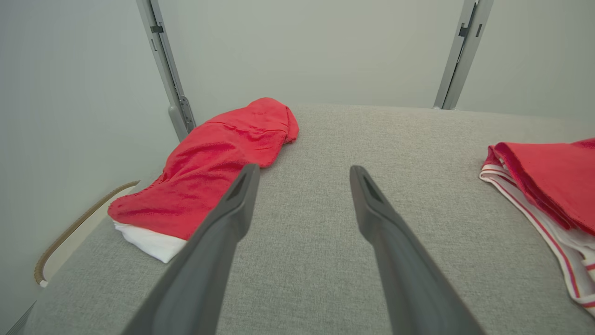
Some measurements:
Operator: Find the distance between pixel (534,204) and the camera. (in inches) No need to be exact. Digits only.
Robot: 9
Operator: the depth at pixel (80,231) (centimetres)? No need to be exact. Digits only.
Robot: 49
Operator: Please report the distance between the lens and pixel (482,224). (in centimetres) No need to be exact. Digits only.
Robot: 22
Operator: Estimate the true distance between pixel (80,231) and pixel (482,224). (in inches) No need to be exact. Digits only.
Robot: 29
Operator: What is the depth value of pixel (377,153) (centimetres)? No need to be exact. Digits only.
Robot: 32
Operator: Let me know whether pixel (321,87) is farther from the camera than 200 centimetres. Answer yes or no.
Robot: no
